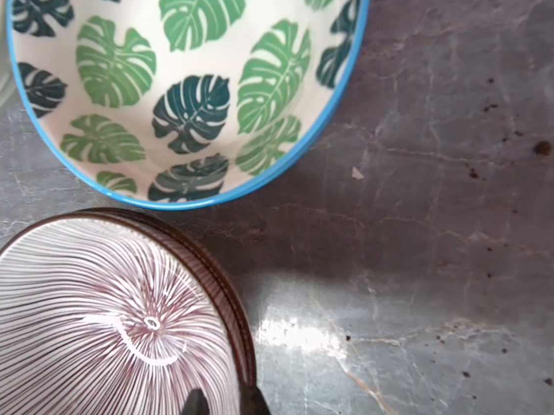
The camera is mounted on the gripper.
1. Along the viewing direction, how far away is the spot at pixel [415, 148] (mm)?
Maybe 170 millimeters.
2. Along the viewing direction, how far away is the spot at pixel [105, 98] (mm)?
Maybe 137 millimeters.
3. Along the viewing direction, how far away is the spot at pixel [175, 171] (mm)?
Maybe 123 millimeters.
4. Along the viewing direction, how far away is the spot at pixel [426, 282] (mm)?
Maybe 175 millimeters.
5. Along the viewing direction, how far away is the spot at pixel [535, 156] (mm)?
Maybe 168 millimeters.
